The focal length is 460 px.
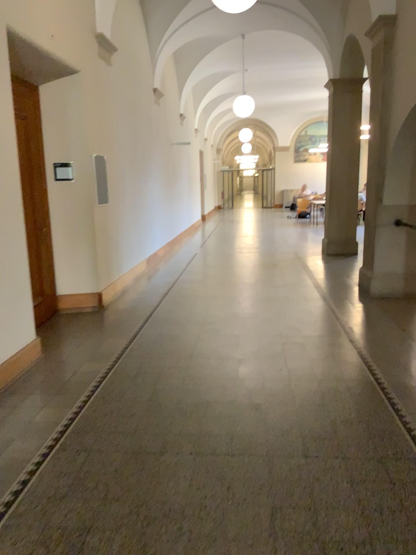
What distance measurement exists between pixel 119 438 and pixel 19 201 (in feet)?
6.60

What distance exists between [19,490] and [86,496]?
1.17 feet

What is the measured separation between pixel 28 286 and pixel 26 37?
2085 millimetres

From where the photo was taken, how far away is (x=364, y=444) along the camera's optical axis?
2.64 metres

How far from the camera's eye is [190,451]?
2.60 metres

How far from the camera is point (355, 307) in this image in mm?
4977

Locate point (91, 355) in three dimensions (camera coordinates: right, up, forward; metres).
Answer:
(-1.03, -0.75, 4.11)

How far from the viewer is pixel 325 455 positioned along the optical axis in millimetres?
2535

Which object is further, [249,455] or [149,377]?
[149,377]

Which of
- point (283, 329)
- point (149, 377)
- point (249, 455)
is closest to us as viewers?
point (249, 455)

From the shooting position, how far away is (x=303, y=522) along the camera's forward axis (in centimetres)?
202

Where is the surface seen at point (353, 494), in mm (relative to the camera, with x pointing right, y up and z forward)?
(701, -1069, 2215)

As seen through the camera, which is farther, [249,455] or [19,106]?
[19,106]

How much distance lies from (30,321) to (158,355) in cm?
109

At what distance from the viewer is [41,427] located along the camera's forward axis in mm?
2906

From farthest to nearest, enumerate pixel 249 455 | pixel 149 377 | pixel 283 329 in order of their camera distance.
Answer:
1. pixel 283 329
2. pixel 149 377
3. pixel 249 455

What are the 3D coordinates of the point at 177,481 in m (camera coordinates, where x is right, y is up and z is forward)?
(-0.15, -1.06, 2.33)

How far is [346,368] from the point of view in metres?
3.67

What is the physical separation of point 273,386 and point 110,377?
126cm

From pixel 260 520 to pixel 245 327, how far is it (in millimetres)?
2646

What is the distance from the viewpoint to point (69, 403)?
128 inches

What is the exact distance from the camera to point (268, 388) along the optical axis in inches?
132
